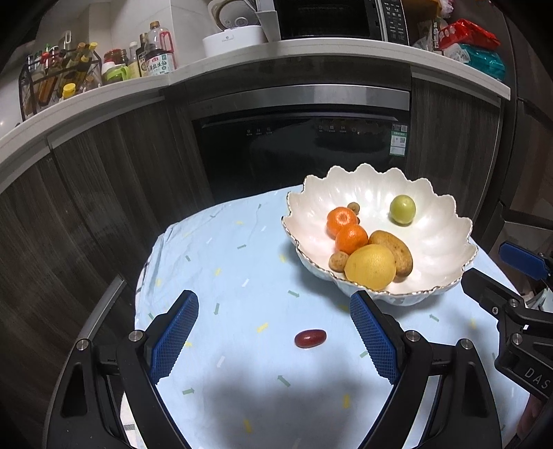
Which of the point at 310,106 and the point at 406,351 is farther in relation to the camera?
the point at 310,106

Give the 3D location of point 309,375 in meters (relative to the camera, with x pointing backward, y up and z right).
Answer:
(-0.176, -0.141, 0.036)

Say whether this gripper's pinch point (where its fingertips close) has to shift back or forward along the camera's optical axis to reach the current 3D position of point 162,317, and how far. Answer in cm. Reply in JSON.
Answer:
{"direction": "back", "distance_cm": 5.0}

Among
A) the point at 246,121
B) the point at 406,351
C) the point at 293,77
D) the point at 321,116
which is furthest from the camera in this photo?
the point at 246,121

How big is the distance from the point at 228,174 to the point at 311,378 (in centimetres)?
58.1

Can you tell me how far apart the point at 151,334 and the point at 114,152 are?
455 millimetres

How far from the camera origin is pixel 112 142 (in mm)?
325

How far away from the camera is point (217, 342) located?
0.700 ft

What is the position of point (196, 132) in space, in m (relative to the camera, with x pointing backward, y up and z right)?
(-0.543, 0.302, -0.227)

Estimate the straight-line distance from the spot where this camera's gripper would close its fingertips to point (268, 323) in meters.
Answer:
0.119

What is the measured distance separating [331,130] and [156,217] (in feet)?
1.646

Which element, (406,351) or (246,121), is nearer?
(406,351)

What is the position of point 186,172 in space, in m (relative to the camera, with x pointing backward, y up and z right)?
(-0.604, 0.194, -0.273)

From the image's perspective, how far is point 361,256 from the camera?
0.215m

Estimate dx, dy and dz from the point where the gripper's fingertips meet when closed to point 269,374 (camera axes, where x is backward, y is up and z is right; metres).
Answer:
(-0.051, -0.107, -0.004)

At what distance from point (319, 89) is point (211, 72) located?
0.911 feet

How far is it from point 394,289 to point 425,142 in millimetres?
427

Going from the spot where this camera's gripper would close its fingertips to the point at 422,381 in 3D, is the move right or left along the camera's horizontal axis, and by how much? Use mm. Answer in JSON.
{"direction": "right", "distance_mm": 48}

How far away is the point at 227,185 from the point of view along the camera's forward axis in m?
0.651

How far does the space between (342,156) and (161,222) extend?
0.514m

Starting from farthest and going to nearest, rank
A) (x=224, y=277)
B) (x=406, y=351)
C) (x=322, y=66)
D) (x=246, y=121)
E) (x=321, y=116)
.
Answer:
(x=246, y=121) → (x=321, y=116) → (x=322, y=66) → (x=224, y=277) → (x=406, y=351)

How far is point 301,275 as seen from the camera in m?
0.280

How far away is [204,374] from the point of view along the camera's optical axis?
0.182 m

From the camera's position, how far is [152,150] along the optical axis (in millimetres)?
454

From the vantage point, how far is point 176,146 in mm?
542

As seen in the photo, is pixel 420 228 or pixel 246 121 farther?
pixel 246 121

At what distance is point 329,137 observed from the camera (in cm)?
47.9
